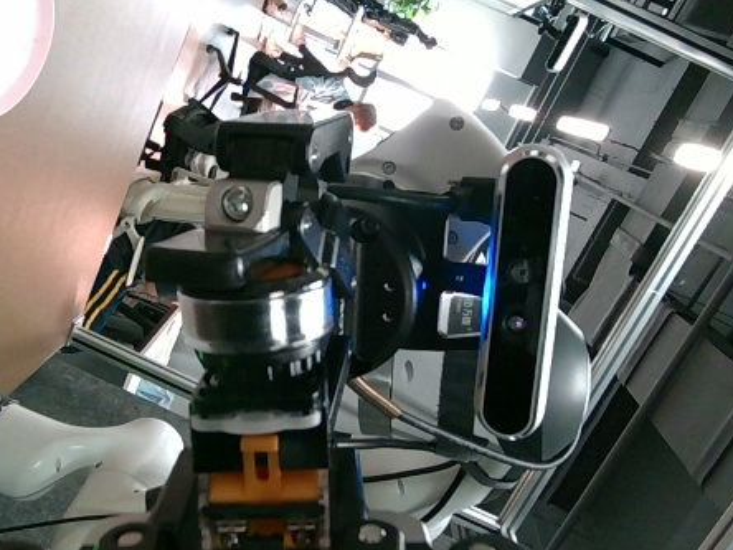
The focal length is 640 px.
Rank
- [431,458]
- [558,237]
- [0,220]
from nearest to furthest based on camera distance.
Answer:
[558,237] → [431,458] → [0,220]

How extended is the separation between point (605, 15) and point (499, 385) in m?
1.331

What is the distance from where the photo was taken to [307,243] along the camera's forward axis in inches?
6.16

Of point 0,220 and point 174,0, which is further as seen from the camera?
point 174,0

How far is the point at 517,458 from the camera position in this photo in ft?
1.016

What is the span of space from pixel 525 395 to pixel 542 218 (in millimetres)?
60

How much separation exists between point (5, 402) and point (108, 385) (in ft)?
2.568

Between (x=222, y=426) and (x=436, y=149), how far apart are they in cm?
23.1

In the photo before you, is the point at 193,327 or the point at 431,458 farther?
the point at 431,458

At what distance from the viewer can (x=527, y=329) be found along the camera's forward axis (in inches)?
8.57

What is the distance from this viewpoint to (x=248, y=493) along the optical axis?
15.2 centimetres

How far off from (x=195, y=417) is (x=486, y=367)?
10.9cm

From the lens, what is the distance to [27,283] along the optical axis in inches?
45.00

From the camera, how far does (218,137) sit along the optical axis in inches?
6.22

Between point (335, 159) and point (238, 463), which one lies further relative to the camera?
point (335, 159)

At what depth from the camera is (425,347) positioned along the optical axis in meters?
0.264

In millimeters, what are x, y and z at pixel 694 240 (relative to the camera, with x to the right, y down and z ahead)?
(705, -77, 1441)

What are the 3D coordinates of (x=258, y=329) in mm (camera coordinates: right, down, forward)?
(-25, 12, 145)

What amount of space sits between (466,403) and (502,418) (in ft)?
0.214

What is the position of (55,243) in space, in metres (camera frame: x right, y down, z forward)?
(-0.606, -0.060, 1.193)

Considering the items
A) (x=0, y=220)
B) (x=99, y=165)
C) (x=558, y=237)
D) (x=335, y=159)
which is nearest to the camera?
(x=335, y=159)

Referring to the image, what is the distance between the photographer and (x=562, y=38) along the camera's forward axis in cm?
133.1

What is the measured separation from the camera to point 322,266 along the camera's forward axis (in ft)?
0.524
